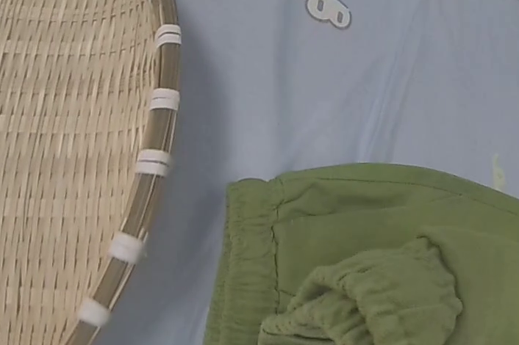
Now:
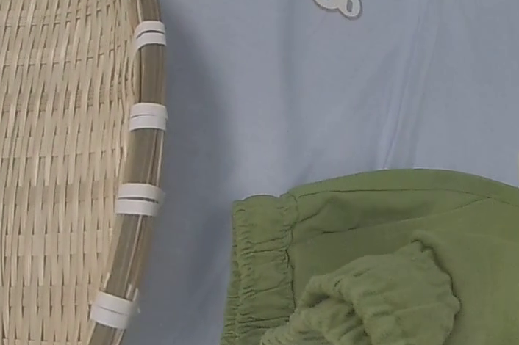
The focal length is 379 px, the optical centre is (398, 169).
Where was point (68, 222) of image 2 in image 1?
[86, 189]
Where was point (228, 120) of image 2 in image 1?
[228, 112]
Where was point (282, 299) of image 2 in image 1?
[266, 268]
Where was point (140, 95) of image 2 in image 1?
[158, 82]
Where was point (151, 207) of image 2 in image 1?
[163, 169]
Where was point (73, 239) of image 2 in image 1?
[90, 203]
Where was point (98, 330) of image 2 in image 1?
[112, 263]
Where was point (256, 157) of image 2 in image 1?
[249, 145]
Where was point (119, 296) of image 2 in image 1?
[132, 236]
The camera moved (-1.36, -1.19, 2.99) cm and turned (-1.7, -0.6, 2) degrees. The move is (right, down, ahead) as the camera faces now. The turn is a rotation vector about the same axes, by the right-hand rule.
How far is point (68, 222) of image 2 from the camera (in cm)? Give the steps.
In image 1: (86, 189)
Lens distortion: too large to triangulate
Depth by eye ≈ 12.8 cm
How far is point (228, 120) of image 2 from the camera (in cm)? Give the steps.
In image 1: (228, 112)
Lens distortion: too large to triangulate
Depth by eye ≈ 19.7 cm
